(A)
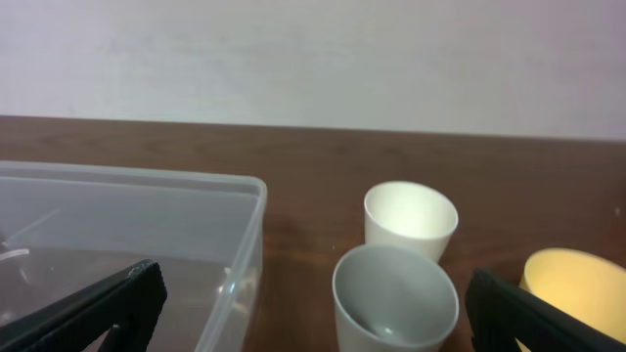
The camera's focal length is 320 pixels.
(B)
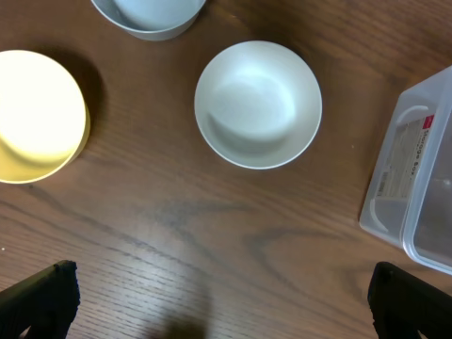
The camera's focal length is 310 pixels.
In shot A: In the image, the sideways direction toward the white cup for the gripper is right.
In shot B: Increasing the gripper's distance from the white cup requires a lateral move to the right.
